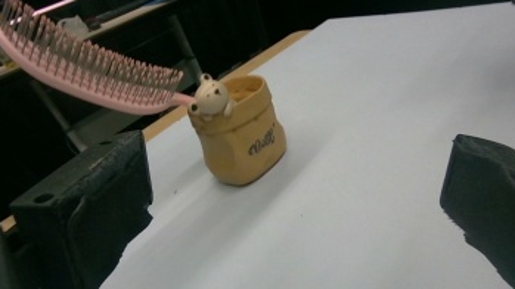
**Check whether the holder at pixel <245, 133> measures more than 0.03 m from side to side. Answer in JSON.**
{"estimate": true}

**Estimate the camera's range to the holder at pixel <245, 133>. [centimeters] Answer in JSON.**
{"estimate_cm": 28.0}

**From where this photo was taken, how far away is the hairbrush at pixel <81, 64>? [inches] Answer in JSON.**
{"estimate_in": 8.5}

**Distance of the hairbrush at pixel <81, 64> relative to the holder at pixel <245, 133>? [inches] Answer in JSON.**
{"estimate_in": 5.1}

